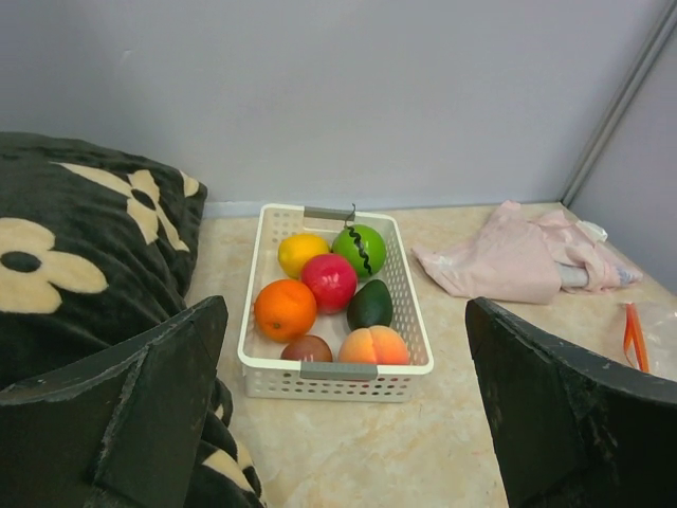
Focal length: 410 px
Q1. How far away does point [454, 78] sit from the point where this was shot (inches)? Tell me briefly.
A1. Roughly 28.7 inches from the viewpoint.

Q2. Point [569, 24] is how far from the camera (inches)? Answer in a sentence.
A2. I'd estimate 28.7 inches.

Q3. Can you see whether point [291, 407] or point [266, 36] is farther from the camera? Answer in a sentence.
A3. My answer is point [266, 36].

